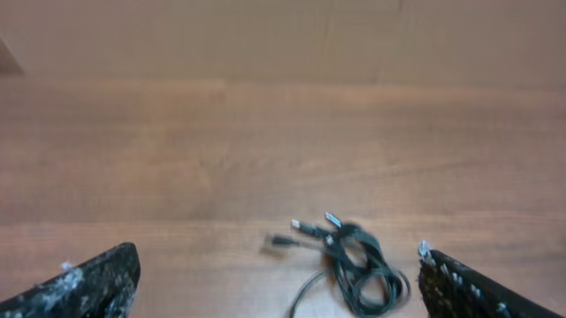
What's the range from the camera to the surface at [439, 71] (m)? approx. 0.712 meters
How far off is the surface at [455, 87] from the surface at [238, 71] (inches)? approx. 21.9 inches
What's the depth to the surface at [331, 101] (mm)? approx. 657 millimeters
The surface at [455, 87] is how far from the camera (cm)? approx. 73.7 centimeters
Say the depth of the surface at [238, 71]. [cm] approx. 66.9 centimeters
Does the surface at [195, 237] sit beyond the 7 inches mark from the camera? yes
